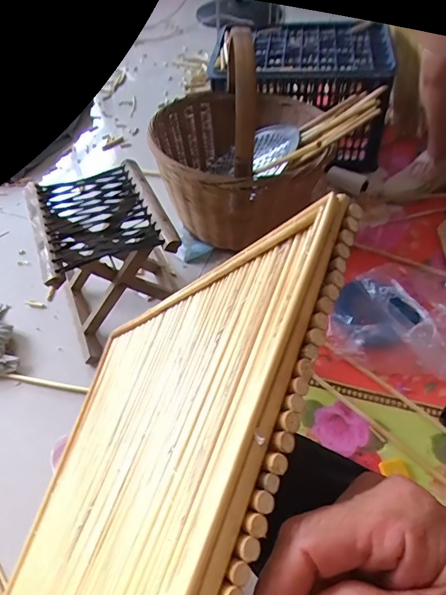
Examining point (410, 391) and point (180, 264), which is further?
point (180, 264)

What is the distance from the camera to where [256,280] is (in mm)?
272

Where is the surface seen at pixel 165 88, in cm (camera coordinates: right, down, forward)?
(-19.2, -69.9, 142.3)

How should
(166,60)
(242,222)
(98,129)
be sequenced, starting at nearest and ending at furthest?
(242,222), (98,129), (166,60)

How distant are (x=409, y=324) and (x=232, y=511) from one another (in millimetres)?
743

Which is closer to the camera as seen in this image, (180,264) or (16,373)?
(16,373)

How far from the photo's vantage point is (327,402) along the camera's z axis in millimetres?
782

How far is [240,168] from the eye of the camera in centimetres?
79.7

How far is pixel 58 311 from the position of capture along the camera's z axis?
91.5cm

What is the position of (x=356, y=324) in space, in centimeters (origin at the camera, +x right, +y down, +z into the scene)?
(24.8, 5.1, 79.1)

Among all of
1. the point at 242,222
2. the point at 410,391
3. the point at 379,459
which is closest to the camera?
the point at 379,459

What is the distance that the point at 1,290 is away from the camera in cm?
95.4

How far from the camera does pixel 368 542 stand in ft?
0.51

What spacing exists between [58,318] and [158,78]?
3.174 feet

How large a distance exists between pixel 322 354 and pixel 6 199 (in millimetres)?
917

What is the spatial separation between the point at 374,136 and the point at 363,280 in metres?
0.33

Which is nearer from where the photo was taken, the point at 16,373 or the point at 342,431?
the point at 342,431

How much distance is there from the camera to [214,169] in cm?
109.1

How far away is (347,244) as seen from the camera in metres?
0.22

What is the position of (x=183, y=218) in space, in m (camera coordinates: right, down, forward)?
(-0.090, -0.180, 0.967)

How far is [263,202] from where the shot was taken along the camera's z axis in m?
0.84

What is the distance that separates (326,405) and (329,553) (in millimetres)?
648

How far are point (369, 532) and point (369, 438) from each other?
635 millimetres
